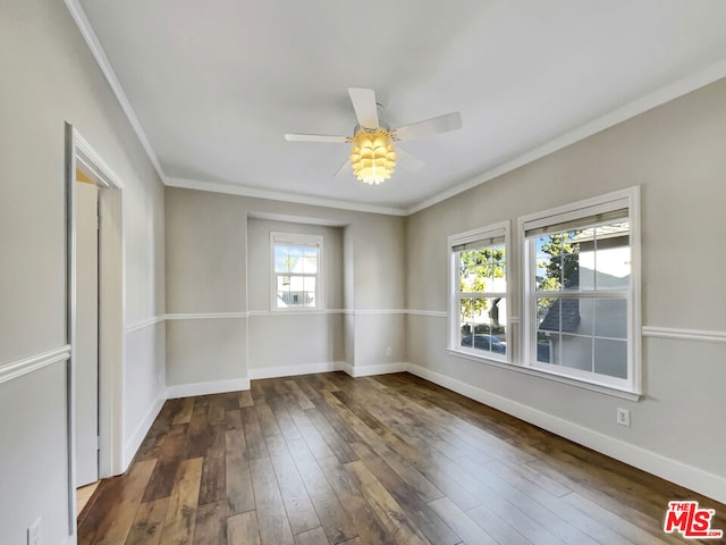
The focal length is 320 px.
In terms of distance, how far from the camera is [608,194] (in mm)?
2439

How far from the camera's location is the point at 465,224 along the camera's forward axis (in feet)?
12.8

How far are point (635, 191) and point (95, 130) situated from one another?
3.42 meters

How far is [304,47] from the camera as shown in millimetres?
1738

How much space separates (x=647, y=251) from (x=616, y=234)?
287mm

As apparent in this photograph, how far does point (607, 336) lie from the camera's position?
8.30 ft

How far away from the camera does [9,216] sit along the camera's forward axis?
42.1 inches

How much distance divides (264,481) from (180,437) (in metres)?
1.12

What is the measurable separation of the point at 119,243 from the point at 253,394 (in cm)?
238

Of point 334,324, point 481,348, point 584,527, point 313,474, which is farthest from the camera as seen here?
point 334,324

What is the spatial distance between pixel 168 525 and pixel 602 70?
354cm

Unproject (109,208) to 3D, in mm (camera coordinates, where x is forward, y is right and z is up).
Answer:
(2182, -1704, 431)

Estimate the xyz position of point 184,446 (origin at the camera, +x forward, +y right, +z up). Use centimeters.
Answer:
(260, -143, -140)

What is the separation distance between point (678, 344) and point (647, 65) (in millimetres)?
1713

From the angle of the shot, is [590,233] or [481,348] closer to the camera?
[590,233]

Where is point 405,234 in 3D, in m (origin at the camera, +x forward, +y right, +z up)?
(5.11, 0.67, 0.60)

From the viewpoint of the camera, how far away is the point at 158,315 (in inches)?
131

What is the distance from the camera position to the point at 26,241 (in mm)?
1154

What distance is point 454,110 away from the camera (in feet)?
7.65

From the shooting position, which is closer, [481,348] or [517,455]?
[517,455]

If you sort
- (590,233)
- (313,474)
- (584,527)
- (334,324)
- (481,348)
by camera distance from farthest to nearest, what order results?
(334,324) → (481,348) → (590,233) → (313,474) → (584,527)

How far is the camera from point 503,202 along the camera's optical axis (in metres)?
3.37
